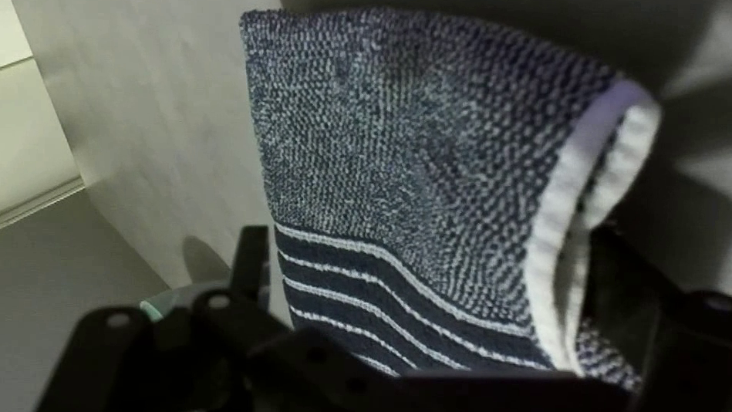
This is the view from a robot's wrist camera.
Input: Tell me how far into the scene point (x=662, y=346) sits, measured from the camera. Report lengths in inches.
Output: Its depth is about 4.0 inches.
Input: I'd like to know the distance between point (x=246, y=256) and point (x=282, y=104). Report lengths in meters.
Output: That's roughly 0.116 meters.
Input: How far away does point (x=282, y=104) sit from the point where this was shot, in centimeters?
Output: I'd say 23.7 centimeters.
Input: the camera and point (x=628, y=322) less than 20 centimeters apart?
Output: yes
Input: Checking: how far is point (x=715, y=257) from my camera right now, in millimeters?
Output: 195 millimeters from the camera.
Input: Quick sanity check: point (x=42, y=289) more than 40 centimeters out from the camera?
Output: yes
